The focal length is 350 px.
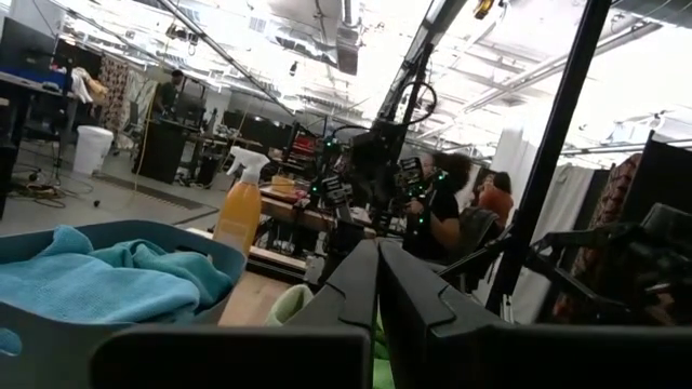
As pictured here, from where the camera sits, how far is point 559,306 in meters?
2.615

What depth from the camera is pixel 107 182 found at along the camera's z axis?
179.53 inches

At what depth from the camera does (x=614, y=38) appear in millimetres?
2961

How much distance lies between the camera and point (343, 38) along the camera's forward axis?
14.923ft

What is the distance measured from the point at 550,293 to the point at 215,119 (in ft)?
16.656

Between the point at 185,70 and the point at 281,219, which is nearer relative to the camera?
the point at 281,219

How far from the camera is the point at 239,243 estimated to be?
0.670 metres

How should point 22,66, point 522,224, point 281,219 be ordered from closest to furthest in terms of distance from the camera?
point 522,224
point 281,219
point 22,66

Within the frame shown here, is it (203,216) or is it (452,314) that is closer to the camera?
(452,314)

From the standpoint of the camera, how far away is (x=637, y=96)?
3621 millimetres

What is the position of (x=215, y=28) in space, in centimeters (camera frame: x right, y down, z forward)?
(-197.2, -251.2, 517.3)

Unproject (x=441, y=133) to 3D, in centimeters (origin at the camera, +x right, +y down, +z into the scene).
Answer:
(142.1, -97.1, 531.9)

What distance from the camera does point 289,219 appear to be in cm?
180.7

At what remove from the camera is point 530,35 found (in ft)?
11.716

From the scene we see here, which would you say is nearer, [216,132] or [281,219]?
[281,219]

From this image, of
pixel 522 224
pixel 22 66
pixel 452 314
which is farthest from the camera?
pixel 22 66

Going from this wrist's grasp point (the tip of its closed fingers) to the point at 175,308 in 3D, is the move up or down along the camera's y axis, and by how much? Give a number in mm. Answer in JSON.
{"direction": "down", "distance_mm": 87}

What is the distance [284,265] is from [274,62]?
5357mm

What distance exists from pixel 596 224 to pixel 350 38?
3.444 meters

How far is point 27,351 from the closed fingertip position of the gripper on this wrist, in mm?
296

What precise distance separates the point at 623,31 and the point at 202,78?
531.1 cm

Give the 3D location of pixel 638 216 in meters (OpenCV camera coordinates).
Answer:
(1.629, 0.109, 1.942)

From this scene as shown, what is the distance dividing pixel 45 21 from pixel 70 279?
15.828 ft

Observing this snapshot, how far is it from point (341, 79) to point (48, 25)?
3.551 metres

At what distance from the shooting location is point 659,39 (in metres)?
2.847

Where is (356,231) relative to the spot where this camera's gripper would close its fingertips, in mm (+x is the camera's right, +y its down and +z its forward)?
(7, 54, 639)

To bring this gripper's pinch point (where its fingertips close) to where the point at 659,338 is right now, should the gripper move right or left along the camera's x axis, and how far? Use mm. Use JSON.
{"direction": "right", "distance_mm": 22}
